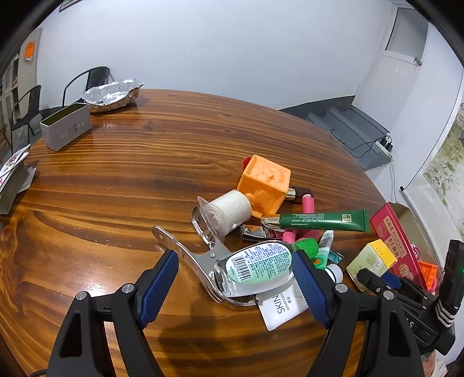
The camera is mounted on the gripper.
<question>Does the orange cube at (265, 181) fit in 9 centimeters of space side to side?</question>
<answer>Yes.</answer>
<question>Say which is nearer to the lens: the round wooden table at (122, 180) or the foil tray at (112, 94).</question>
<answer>That would be the round wooden table.</answer>
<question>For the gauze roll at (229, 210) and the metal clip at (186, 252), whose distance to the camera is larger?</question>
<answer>The farther one is the gauze roll.</answer>
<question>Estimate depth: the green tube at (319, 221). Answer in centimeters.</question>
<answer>About 17.2 centimeters.</answer>
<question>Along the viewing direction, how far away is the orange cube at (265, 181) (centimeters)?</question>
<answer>19.5 centimeters or so.</answer>
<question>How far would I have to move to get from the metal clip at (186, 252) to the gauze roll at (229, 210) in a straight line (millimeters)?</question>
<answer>They're about 60 millimeters apart.</answer>
